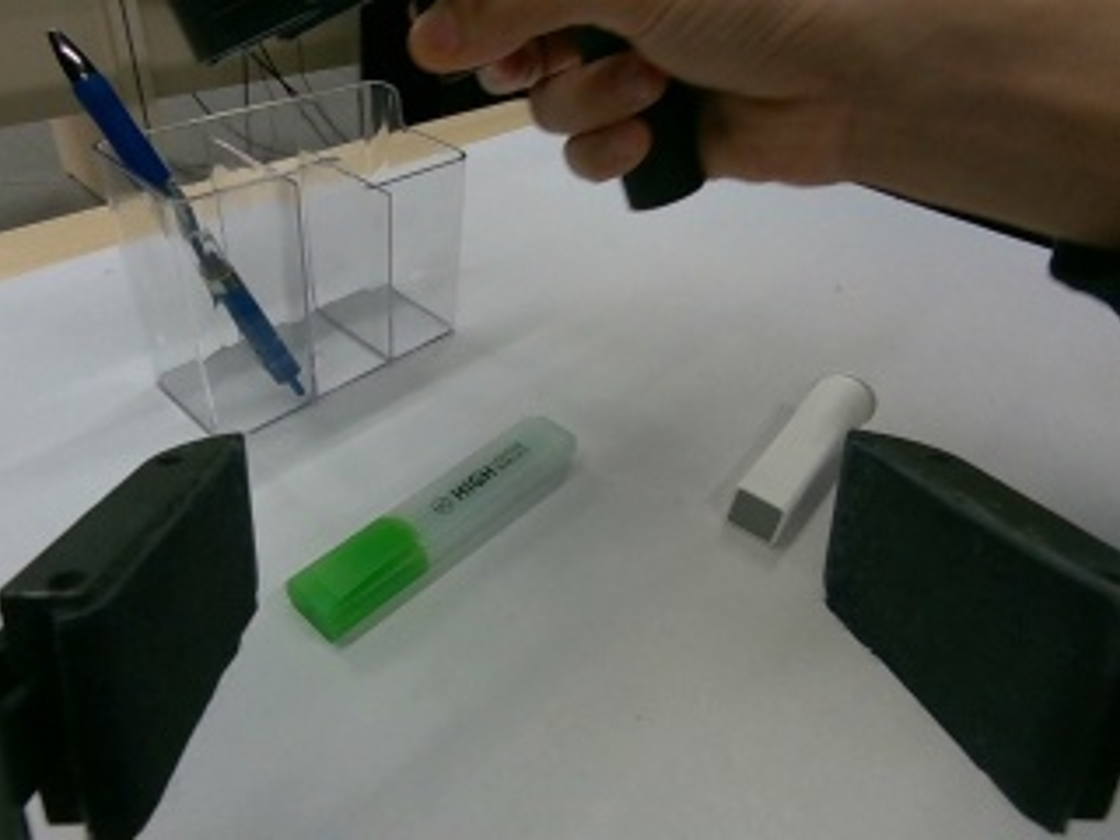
width of the small white rectangular eraser at [834, 411]?

around 0.8 in

Please tell me the depth of the blue ballpoint pen at [92, 92] as seen from the camera.

around 9.8 in

Distance from camera: which is greater, the highlighter at [414, 544] or the small white rectangular eraser at [834, 411]?

the small white rectangular eraser

Am I right that the highlighter at [414, 544] is wider than 0.61 in?

yes

Please give distance of the small white rectangular eraser at [834, 411] from the blue ballpoint pen at [92, 92].

around 11.4 in

